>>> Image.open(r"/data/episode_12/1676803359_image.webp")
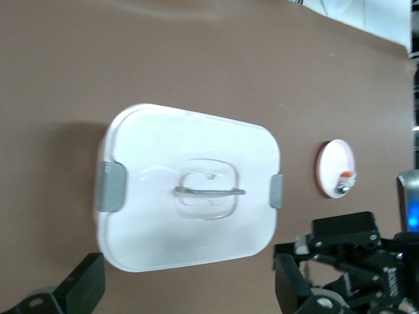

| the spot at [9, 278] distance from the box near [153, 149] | 0.301 meters. |
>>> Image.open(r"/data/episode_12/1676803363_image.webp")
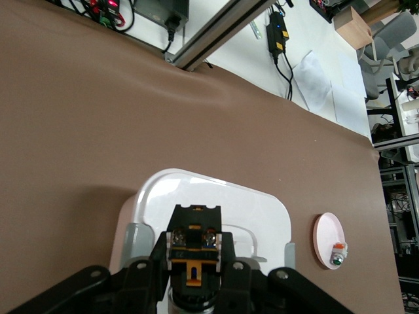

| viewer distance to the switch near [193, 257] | 0.124 meters. |
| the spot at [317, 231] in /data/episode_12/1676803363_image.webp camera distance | 0.806 meters. |
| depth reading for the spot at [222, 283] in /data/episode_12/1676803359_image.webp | 0.668 meters. |
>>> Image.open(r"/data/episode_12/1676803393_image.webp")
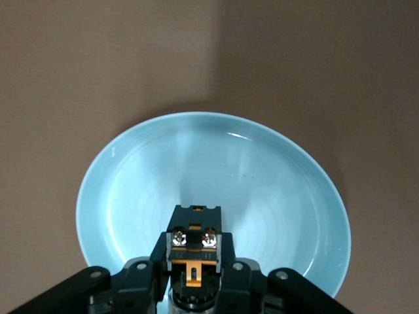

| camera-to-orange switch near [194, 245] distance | 0.131 meters. |
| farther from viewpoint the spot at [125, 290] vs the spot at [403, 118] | The spot at [403, 118]. |
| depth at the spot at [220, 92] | 0.155 meters. |
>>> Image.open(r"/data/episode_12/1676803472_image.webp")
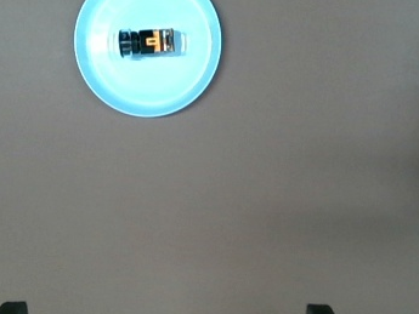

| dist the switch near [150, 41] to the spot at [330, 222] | 0.324 meters. |
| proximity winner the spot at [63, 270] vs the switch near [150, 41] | The switch near [150, 41]. |
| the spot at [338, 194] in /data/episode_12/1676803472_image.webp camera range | 0.609 meters. |
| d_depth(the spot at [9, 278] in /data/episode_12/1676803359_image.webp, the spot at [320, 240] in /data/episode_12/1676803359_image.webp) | 0.166 meters. |
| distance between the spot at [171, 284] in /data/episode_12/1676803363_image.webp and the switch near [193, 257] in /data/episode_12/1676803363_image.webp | 0.021 meters. |
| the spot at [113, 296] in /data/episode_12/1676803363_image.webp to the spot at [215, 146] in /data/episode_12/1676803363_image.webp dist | 0.528 meters. |
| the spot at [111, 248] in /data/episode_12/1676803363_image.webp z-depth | 0.432 meters. |
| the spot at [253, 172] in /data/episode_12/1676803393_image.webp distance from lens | 0.161 meters. |
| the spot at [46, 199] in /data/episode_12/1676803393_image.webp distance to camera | 0.201 meters. |
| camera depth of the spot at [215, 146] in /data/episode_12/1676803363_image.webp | 0.625 meters. |
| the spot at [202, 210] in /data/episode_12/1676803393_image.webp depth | 0.155 meters. |
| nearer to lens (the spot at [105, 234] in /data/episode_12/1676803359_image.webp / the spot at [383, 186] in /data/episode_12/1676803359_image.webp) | The spot at [105, 234] in /data/episode_12/1676803359_image.webp. |
